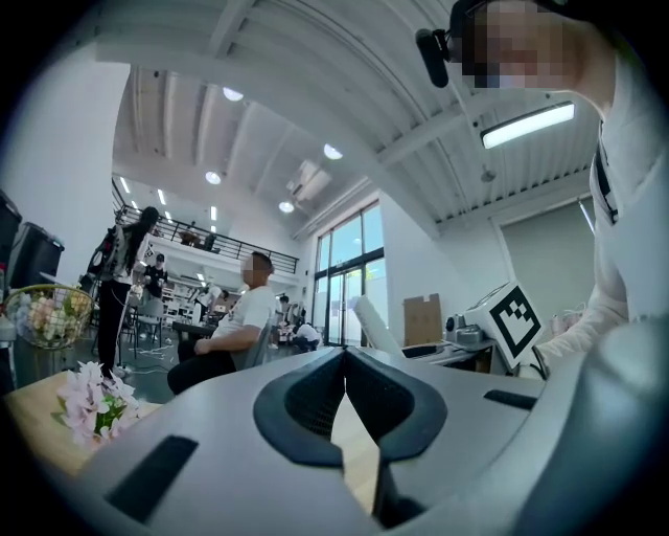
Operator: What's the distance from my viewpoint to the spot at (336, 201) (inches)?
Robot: 177.9
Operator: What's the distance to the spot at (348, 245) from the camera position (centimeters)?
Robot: 478.1
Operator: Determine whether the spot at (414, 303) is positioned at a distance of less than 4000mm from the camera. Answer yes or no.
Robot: yes
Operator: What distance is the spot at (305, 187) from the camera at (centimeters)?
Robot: 444.1
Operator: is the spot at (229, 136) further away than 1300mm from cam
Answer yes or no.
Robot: yes
